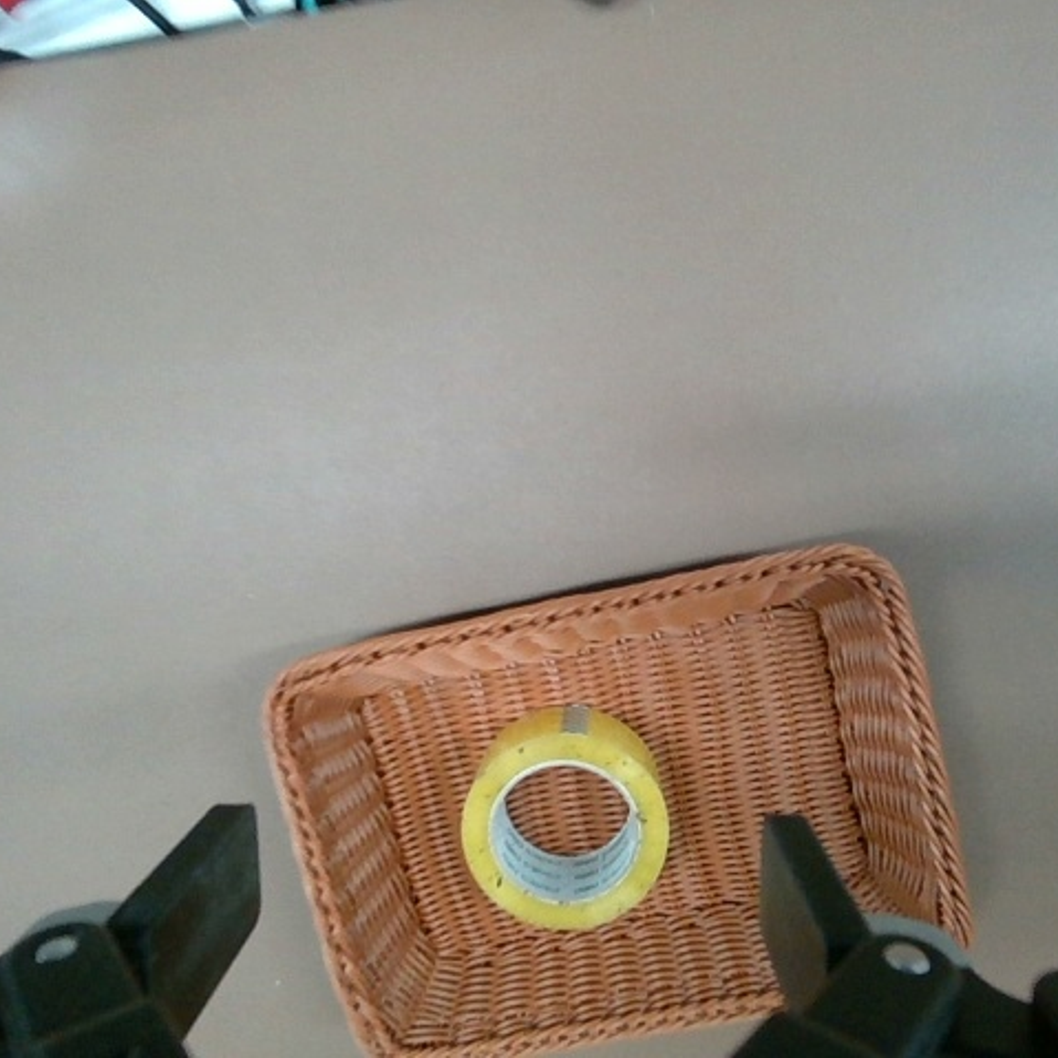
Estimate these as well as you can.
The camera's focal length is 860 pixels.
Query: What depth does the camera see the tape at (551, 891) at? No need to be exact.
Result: Somewhere near 0.48 metres.
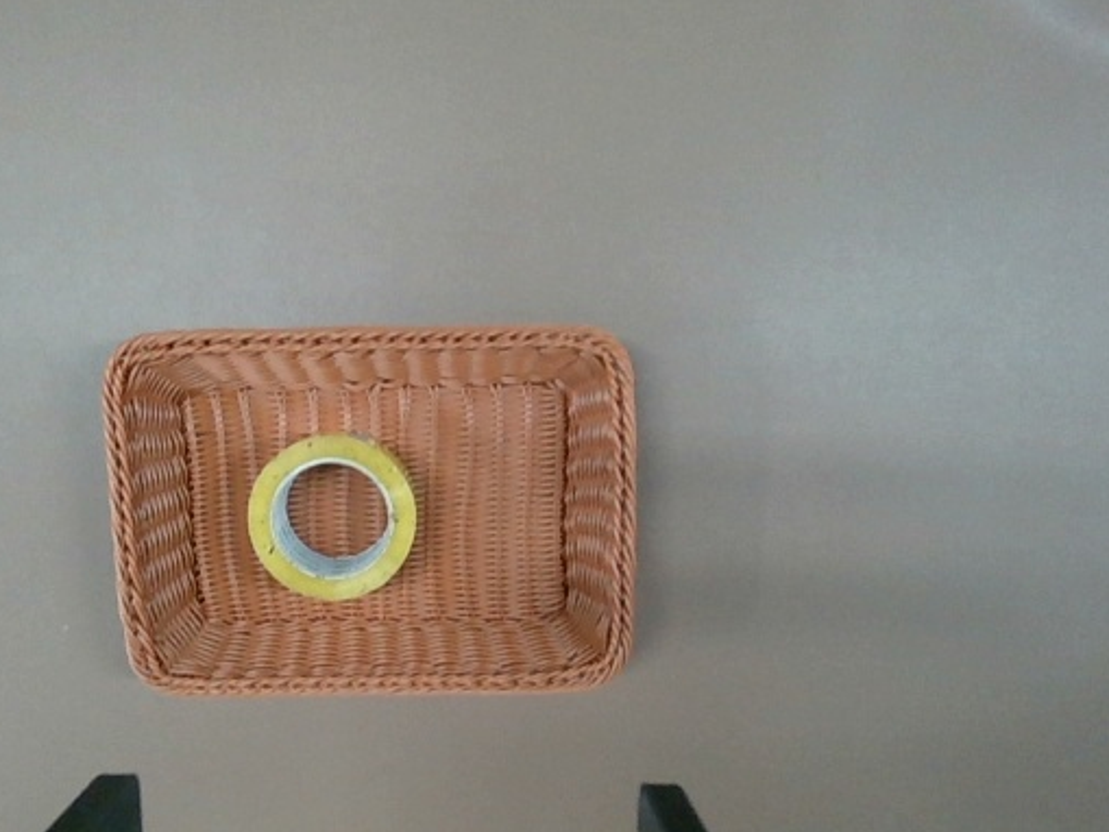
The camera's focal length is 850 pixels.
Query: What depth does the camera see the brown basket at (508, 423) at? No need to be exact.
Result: Somewhere near 0.61 metres.
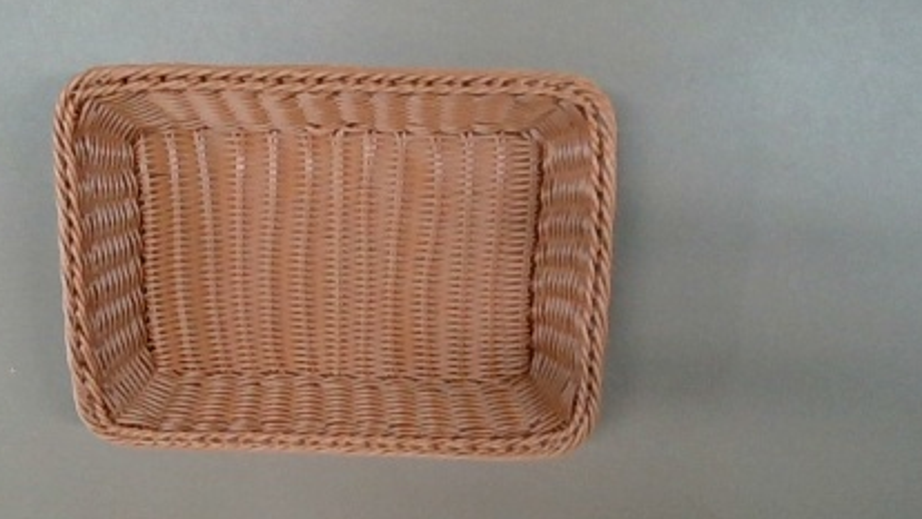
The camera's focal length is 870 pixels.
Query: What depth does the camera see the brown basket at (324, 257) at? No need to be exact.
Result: Somewhere near 0.60 metres.
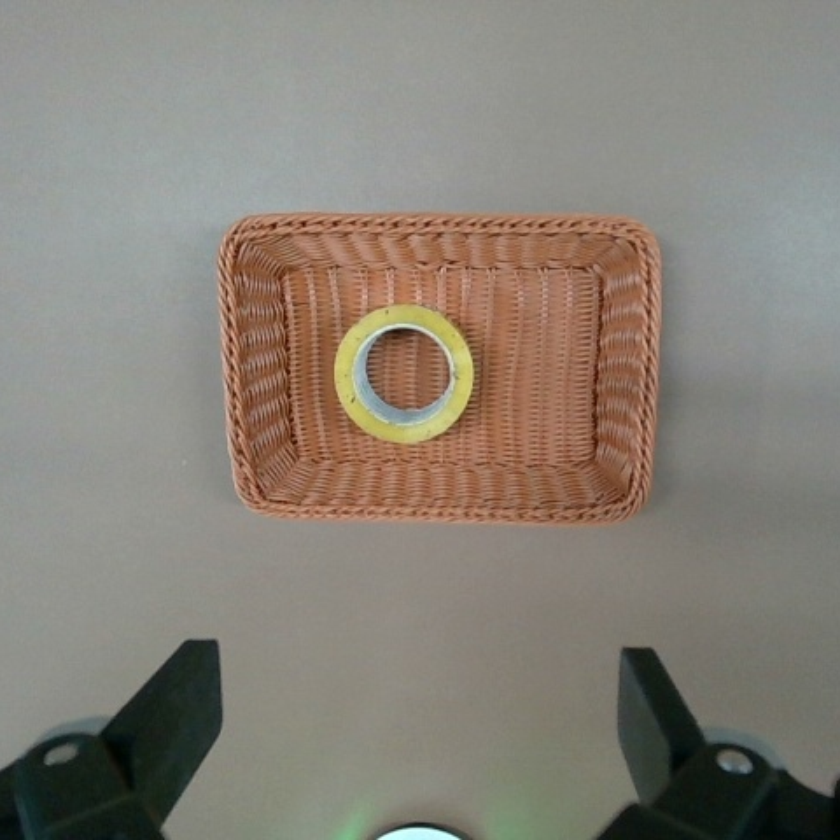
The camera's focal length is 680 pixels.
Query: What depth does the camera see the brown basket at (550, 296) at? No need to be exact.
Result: Somewhere near 0.58 metres.
